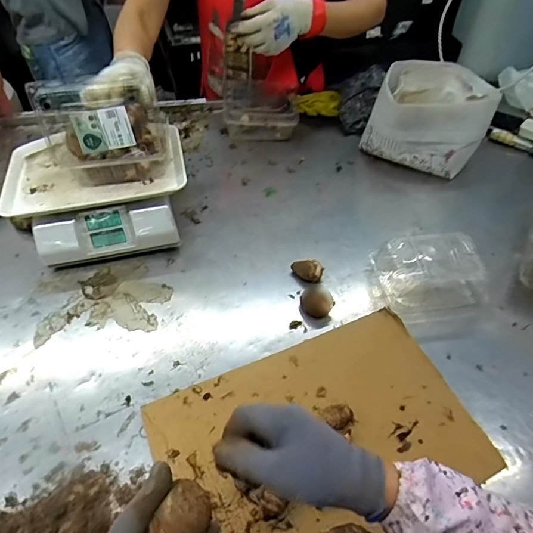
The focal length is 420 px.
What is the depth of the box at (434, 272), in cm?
70.6
